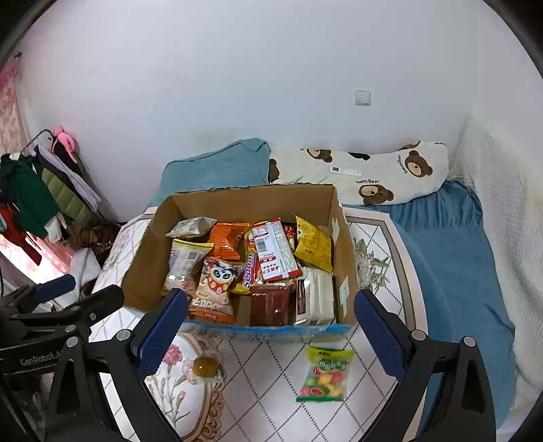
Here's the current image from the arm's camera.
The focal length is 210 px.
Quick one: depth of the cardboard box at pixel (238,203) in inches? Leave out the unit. 15.7
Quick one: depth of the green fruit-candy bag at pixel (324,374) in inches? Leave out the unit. 10.0
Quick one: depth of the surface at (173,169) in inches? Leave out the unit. 43.7
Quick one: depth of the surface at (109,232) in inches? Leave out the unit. 56.9
